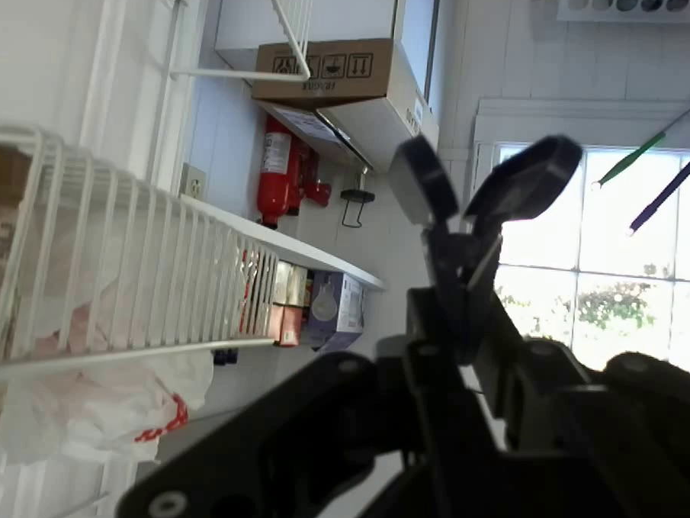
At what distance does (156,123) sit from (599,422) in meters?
0.403

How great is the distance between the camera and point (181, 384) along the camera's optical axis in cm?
28.7

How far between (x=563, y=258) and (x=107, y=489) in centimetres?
131.8

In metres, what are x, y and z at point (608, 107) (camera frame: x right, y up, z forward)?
(0.690, 0.398, 1.451)

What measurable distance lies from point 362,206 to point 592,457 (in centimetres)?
145.9

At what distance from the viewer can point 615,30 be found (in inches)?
57.81

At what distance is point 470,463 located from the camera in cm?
8.4

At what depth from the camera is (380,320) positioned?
1.506 meters

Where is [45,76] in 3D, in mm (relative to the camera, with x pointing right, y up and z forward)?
(-168, 102, 316)

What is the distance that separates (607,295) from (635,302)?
69 mm

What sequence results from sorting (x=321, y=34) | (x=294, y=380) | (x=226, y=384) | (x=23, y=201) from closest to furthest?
1. (x=294, y=380)
2. (x=23, y=201)
3. (x=321, y=34)
4. (x=226, y=384)

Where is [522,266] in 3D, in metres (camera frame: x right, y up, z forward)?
(0.479, -0.021, 1.501)

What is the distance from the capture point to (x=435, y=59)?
133.3 centimetres

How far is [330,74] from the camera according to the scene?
1001 mm

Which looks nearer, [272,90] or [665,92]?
[272,90]

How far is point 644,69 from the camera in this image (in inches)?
56.73

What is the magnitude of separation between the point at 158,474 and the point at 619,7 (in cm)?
158.9

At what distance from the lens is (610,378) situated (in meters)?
0.117

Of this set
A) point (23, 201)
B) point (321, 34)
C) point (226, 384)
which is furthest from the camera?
point (226, 384)

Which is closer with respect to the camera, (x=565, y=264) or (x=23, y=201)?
(x=23, y=201)

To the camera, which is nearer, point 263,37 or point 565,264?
point 263,37

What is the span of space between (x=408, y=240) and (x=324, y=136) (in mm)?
456

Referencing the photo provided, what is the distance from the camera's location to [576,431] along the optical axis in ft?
0.304
